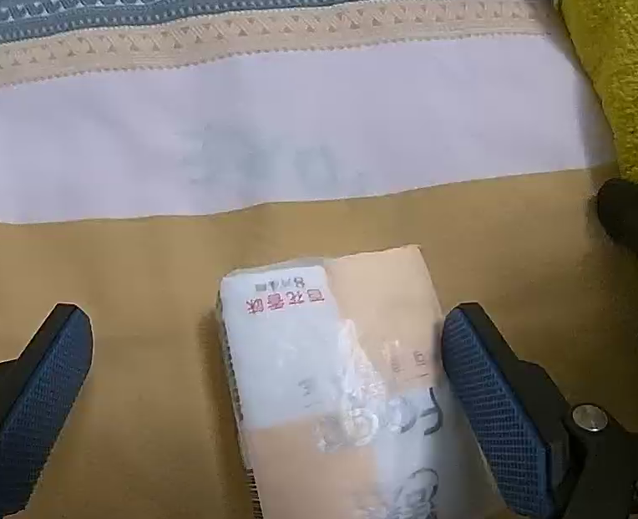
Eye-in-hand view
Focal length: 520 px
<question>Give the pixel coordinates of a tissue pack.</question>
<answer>(349, 398)</answer>
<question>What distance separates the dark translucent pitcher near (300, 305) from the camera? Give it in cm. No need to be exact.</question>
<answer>can't see any dark translucent pitcher</answer>
